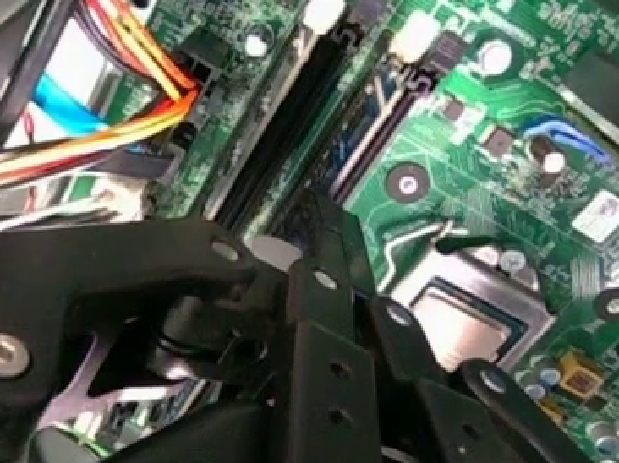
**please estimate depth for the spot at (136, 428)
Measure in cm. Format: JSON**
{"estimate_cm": 21.6}

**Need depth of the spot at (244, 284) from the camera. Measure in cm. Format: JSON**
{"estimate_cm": 11.7}

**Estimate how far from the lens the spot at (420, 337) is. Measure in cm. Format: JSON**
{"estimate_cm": 12.9}

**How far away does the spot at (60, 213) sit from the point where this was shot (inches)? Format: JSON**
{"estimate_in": 6.0}

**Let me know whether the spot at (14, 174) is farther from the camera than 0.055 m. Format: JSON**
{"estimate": true}

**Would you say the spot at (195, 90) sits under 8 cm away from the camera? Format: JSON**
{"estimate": false}

